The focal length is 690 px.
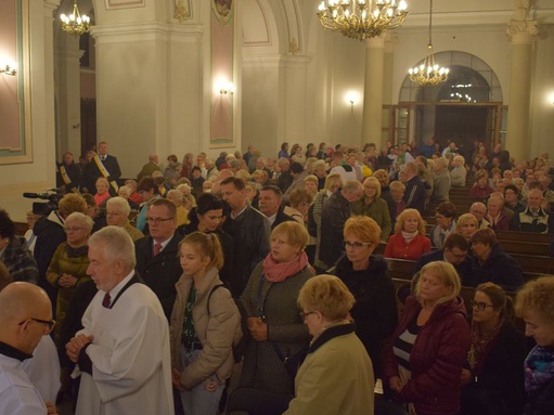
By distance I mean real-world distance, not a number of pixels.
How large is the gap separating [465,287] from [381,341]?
4.71 feet

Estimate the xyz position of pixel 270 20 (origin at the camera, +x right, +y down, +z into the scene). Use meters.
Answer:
(-0.20, -5.48, 20.16)

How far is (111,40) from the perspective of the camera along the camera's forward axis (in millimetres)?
14401

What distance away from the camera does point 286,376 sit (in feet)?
13.3

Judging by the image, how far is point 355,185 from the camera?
7.18 m

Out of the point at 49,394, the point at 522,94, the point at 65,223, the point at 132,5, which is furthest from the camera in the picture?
the point at 522,94

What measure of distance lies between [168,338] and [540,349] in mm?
1713

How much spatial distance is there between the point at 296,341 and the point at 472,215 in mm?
3315

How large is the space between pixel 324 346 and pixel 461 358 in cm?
105

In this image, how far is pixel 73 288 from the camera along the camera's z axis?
4.73 meters

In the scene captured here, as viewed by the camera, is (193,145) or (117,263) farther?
(193,145)

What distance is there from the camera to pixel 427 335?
3.82 metres

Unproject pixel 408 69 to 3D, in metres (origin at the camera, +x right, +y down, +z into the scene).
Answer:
(4.51, -4.75, 24.12)

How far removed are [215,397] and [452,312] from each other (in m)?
1.43

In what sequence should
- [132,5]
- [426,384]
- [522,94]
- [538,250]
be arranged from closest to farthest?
[426,384] < [538,250] < [132,5] < [522,94]

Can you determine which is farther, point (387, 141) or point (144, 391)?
point (387, 141)

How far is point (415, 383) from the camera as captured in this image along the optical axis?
12.5 ft

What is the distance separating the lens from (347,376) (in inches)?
119

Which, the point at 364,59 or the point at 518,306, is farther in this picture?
the point at 364,59

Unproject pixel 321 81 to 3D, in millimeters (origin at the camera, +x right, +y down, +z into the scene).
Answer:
(1400, -3994, 22011)

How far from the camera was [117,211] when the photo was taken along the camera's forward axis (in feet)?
17.5

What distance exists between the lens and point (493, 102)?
76.3ft

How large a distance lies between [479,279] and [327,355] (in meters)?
2.70
